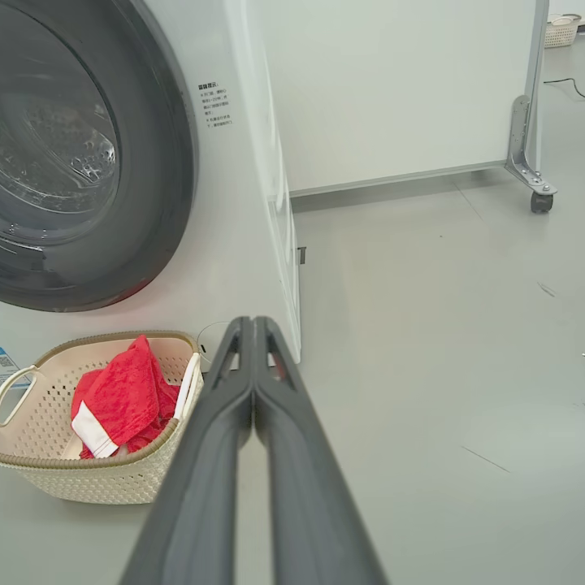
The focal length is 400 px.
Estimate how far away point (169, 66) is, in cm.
39.9
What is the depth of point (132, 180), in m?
0.482
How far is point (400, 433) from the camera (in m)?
0.553
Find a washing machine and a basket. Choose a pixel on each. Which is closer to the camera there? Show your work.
Washing machine: at (47, 128), depth ~ 50.0 cm
Basket: at (32, 444), depth ~ 58.9 cm
Depths: 50.0 < 58.9
Answer: washing machine
